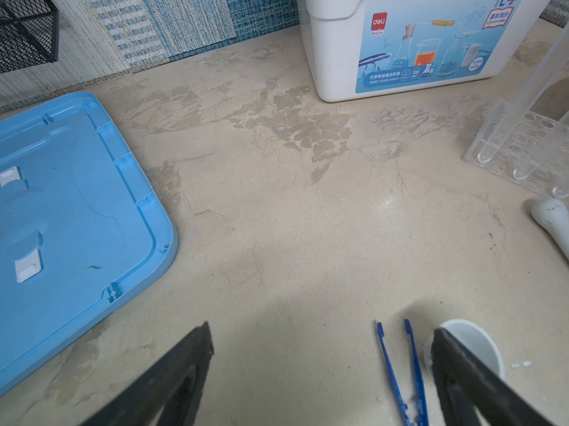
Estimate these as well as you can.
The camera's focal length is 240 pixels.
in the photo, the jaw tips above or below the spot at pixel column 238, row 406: above
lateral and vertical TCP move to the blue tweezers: 7.1 cm to the right / 10.3 cm down
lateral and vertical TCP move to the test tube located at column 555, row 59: 18.7 cm to the right / 9.9 cm up
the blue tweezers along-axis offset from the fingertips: 2.4 cm
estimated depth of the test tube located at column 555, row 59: 18.7 cm
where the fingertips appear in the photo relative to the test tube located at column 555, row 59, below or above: below
